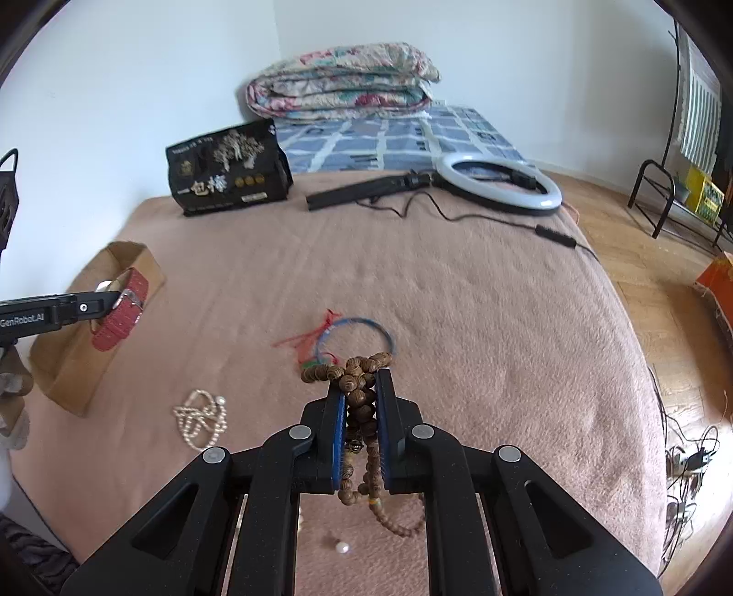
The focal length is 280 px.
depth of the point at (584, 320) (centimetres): 24.4
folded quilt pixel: (339, 90)
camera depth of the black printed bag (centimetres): 41.7
